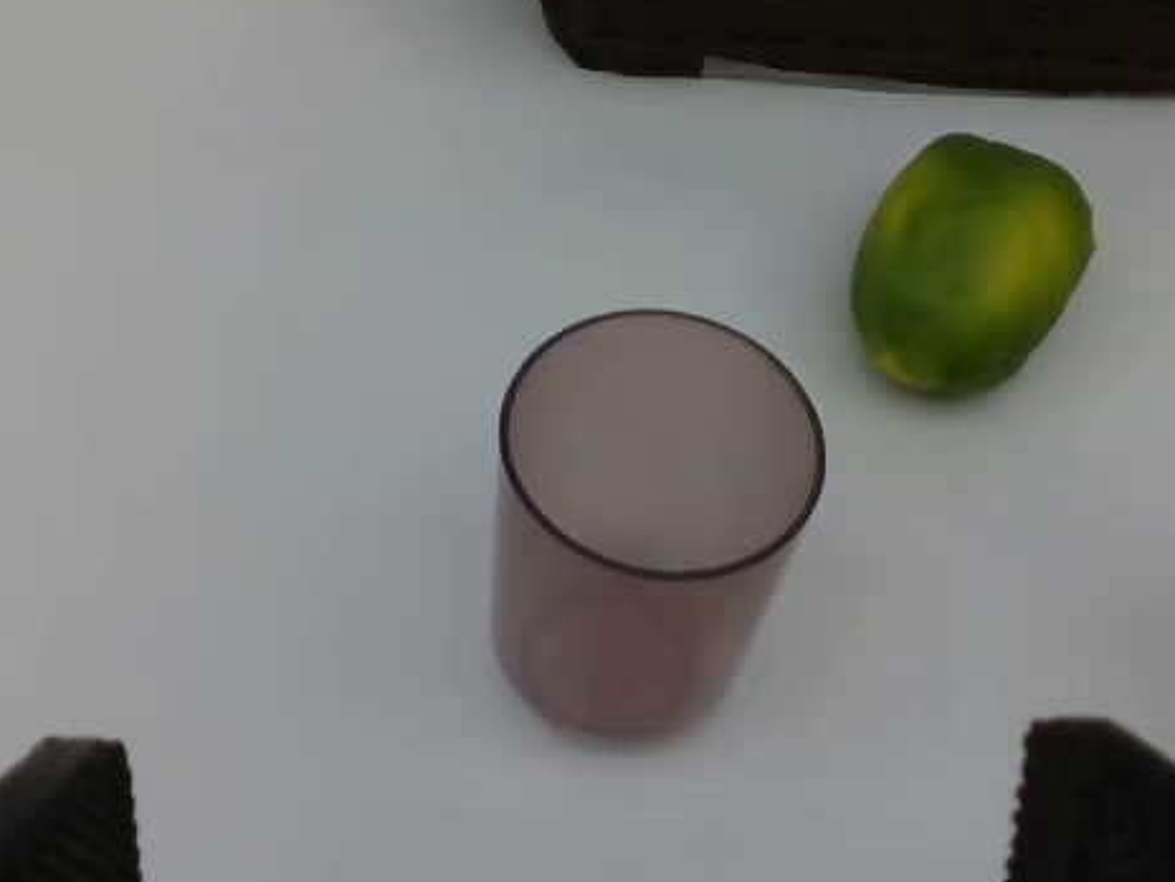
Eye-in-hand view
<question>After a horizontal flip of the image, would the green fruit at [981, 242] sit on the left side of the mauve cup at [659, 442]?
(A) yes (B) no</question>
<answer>A</answer>
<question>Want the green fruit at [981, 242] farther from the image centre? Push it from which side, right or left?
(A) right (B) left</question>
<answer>B</answer>
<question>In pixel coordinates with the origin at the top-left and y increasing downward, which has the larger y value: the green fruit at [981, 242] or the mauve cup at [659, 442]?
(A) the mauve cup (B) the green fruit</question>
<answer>A</answer>
